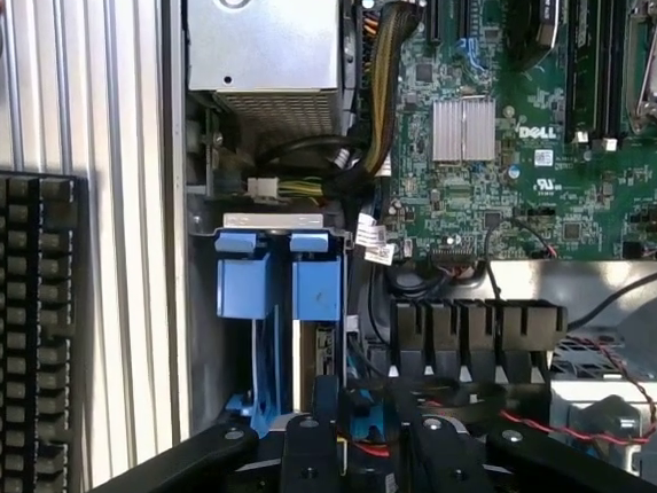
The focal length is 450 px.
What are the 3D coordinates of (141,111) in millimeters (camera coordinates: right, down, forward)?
(-151, -109, 362)

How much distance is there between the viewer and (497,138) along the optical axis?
1.079ft

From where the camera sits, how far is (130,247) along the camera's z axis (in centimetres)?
37.0

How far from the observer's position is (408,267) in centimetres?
34.0

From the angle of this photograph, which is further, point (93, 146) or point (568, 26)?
point (93, 146)

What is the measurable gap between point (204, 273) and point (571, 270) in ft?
0.918

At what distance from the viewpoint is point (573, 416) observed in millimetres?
253

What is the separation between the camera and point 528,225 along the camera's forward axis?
0.332 m

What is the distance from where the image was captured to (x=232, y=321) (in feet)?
0.807

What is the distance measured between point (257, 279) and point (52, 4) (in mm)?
322

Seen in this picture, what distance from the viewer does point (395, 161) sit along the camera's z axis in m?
0.333

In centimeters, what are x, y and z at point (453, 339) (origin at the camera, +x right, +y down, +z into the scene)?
(7.3, 5.5, 26.5)

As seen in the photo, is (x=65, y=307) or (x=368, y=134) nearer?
(x=368, y=134)

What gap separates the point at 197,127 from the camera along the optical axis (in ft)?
0.674

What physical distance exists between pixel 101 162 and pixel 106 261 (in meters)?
0.082

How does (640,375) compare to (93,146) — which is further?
(93,146)

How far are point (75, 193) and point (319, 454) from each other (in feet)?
1.082

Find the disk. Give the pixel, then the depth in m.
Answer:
[243,288], 0.203 m
